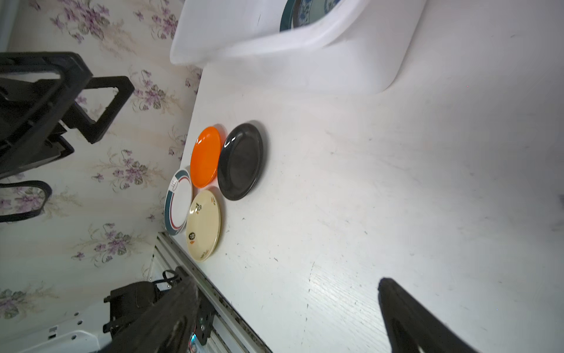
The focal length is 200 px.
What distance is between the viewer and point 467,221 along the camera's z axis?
18.2cm

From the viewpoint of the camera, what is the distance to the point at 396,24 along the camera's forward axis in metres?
0.18

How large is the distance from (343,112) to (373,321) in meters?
0.24

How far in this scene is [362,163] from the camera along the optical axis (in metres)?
0.25

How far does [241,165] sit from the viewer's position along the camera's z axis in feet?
1.38

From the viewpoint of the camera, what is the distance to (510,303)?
157mm

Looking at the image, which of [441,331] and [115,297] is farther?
[115,297]

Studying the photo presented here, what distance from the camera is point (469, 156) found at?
18.8 cm

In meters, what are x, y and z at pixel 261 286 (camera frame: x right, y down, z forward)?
(-0.036, 0.174, 0.332)

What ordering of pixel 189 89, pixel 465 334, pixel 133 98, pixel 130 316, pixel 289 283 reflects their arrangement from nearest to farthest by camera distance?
pixel 465 334
pixel 289 283
pixel 130 316
pixel 133 98
pixel 189 89

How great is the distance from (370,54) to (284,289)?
30.1 centimetres

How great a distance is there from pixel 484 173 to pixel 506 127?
41 mm

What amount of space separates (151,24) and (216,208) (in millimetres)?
574

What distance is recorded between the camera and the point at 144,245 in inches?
26.35

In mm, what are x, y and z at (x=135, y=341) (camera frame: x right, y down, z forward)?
(-50, 52, 66)

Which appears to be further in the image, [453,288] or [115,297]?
[115,297]

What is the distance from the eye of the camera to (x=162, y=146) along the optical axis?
0.67m

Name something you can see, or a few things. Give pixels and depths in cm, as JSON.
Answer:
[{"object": "white teal-rimmed plate", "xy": [178, 201], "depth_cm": 60.0}, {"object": "orange plate", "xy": [205, 157], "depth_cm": 51.9}]
